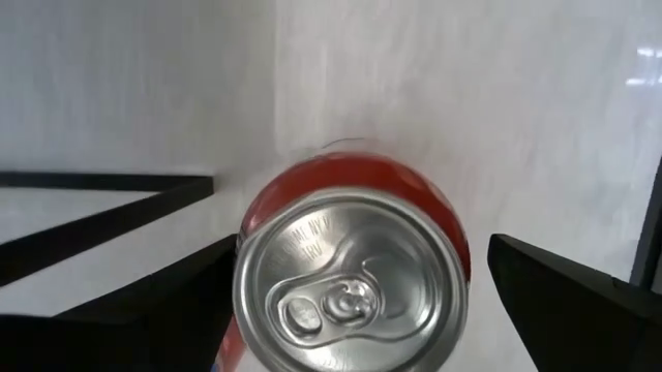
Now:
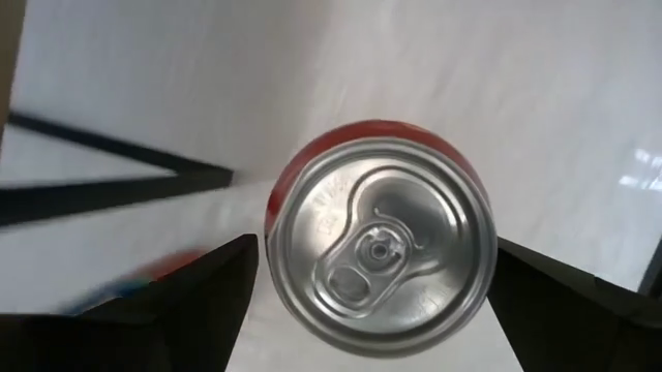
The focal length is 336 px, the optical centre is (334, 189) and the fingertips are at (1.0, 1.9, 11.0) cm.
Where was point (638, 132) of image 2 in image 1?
[632, 29]
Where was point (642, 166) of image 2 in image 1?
[648, 61]
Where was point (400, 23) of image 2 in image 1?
out of view
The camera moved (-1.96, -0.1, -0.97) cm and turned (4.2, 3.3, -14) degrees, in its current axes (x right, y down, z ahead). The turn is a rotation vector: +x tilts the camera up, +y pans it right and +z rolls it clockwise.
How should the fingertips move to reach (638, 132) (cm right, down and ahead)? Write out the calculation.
In image 1: (632, 29)
Lens distortion: small, but the shift is too small to rely on once the turn is undone
Depth by eye ≈ 18.7 cm
Right of the camera ≈ 17.2 cm
Down from the camera ≈ -3.2 cm
Offset = (right, down, depth) - fingertips = (17.2, -3.2, 18.7) - (1.0, 1.9, 11.0) = (16.2, -5.1, 7.7) cm
Would closing now pinch that exact spot? no
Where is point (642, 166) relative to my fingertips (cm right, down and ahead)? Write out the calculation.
In image 1: (648, 61)
Lens distortion: small, but the shift is too small to rely on once the turn is undone
Depth by eye ≈ 18.8 cm
Right of the camera ≈ 17.5 cm
Down from the camera ≈ -1.3 cm
Offset = (right, down, depth) - fingertips = (17.5, -1.3, 18.8) - (1.0, 1.9, 11.0) = (16.5, -3.2, 7.8) cm
Would closing now pinch that exact spot? no
